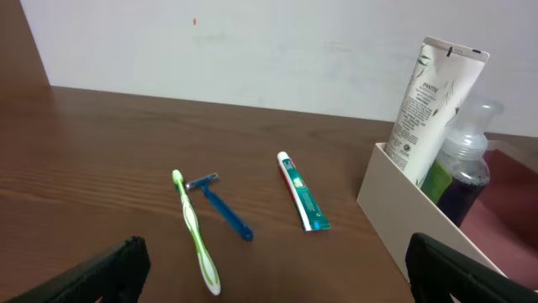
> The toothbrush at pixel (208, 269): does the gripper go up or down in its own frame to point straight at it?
down
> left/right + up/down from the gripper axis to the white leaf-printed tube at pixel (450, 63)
16.4 centimetres right, 3.6 centimetres up
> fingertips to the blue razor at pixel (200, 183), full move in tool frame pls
9.6 centimetres left, 13.0 centimetres down, 24.3 centimetres forward
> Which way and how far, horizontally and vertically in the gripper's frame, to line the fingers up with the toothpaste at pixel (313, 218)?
5.0 centimetres right, 14.2 centimetres down
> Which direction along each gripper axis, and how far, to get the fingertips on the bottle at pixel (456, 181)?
18.5 centimetres right, 7.2 centimetres down, 15.9 centimetres forward
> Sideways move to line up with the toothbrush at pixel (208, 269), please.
5.9 centimetres left
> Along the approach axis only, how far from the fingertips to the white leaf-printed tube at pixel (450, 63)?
18.6 centimetres
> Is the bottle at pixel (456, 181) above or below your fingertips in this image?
above
